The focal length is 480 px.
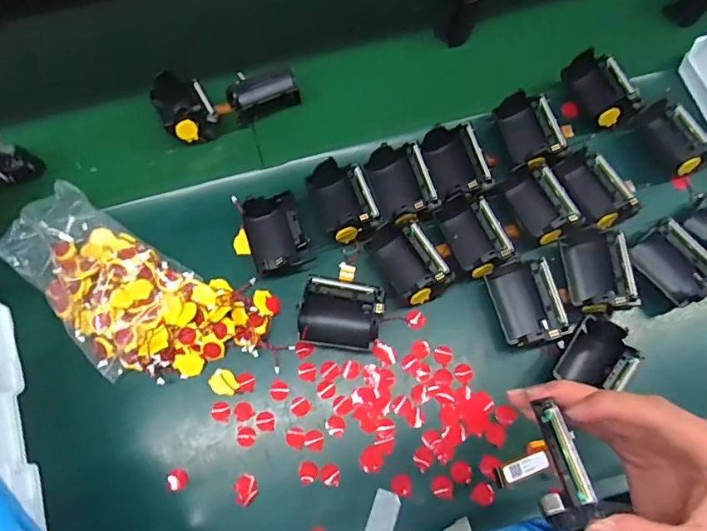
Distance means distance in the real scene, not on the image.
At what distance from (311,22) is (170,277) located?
54.5cm

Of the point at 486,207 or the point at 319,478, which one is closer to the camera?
the point at 319,478

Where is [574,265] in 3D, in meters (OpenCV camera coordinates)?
(0.197, 0.000, 0.430)

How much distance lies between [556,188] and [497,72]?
1.114ft

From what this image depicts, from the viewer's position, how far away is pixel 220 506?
39.0 cm

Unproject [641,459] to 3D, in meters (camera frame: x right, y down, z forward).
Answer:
(0.178, 0.120, 0.298)

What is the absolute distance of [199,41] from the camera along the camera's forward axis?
821 millimetres

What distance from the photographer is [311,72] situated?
0.833 m

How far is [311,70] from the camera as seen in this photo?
2.723ft

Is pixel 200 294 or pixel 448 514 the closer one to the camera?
pixel 448 514

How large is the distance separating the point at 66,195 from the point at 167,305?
14.9 centimetres

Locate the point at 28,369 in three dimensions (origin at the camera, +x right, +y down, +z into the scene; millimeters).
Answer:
(-285, 91, 424)

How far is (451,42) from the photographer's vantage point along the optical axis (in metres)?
0.534

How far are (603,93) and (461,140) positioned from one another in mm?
153

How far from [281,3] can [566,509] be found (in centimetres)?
78.8

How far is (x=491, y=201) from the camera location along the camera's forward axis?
17.75 inches

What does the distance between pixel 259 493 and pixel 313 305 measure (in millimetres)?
159

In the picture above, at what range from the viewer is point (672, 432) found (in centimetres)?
25.2

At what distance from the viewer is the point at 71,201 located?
1.476ft

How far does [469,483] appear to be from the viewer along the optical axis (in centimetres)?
38.9

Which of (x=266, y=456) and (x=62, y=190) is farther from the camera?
(x=62, y=190)
